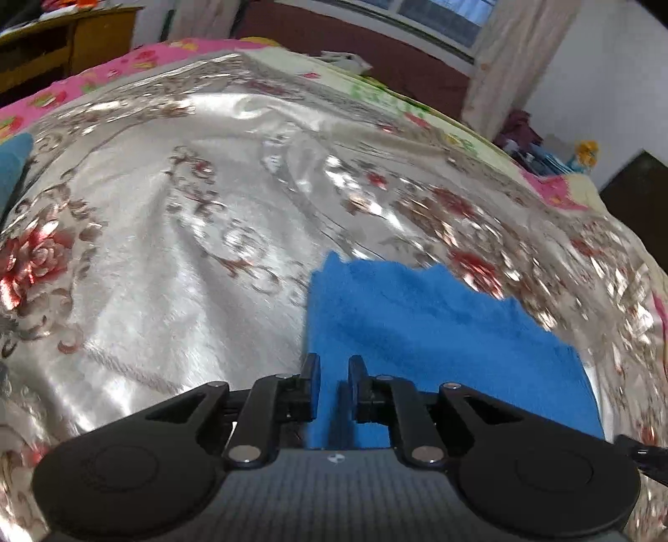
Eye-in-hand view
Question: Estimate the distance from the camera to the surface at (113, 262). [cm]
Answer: 18.0

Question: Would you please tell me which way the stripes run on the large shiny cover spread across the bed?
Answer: The shiny cover isn't striped; it has a floral pattern.

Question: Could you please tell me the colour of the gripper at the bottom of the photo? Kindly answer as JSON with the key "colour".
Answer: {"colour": "black"}

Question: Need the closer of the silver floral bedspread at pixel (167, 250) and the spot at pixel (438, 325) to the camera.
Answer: silver floral bedspread

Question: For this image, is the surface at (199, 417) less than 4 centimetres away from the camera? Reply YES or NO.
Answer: NO.

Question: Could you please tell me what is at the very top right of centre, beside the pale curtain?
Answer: A window

